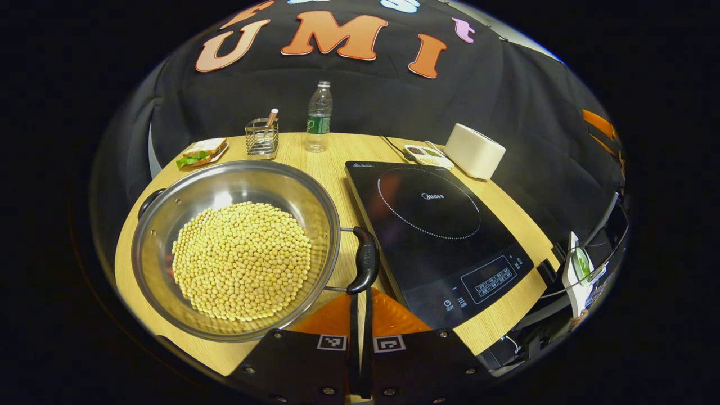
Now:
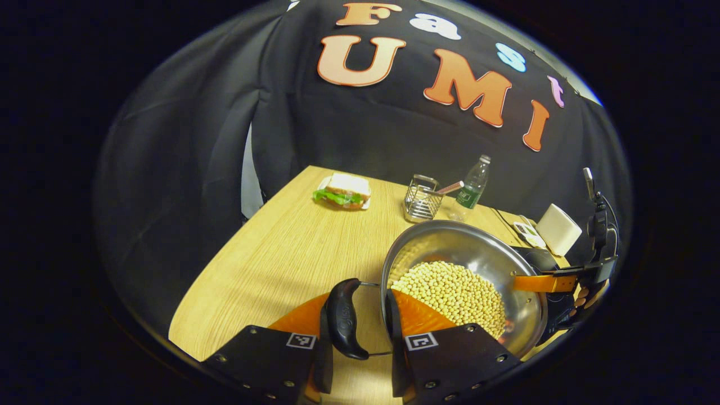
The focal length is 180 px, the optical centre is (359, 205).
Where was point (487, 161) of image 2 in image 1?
[326, 85]
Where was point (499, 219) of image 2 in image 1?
[388, 145]
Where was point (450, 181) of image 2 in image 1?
hidden
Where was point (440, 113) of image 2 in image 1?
[301, 63]
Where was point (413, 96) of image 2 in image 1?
[272, 57]
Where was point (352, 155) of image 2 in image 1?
[229, 123]
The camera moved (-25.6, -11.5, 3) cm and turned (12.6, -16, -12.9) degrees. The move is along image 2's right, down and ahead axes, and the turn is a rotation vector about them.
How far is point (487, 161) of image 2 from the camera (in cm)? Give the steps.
In image 1: (326, 85)
Lens distortion: too large to triangulate
Depth ≈ 38.4 cm
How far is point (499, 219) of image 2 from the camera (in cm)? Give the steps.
In image 1: (388, 145)
Lens distortion: too large to triangulate
Depth ≈ 53.5 cm
